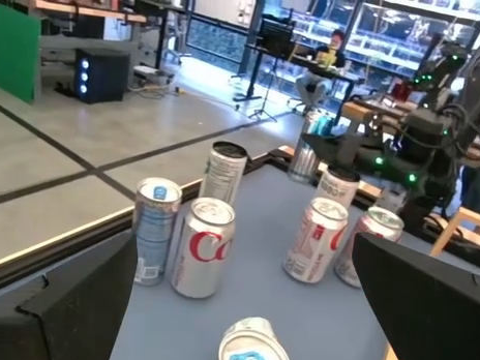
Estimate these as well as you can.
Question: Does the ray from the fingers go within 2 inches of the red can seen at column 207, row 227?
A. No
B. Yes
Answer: A

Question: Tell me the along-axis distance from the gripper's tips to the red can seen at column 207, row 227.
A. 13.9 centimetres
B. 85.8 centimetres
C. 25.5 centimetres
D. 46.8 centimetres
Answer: C

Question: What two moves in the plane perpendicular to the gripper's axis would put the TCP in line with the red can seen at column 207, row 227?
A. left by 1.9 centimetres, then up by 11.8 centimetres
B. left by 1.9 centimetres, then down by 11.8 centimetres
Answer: B

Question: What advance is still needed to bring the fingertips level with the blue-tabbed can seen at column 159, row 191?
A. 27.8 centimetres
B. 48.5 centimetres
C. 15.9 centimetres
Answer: A

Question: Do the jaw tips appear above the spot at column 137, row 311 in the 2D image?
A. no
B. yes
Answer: B

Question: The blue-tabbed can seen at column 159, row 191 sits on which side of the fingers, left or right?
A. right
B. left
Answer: B

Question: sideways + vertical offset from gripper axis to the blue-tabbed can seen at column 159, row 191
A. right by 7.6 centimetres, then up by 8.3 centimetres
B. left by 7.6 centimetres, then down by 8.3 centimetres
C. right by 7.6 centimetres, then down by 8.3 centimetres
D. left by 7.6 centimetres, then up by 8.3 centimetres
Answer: B

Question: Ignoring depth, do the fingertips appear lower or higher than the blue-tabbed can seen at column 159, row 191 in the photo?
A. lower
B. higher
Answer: A

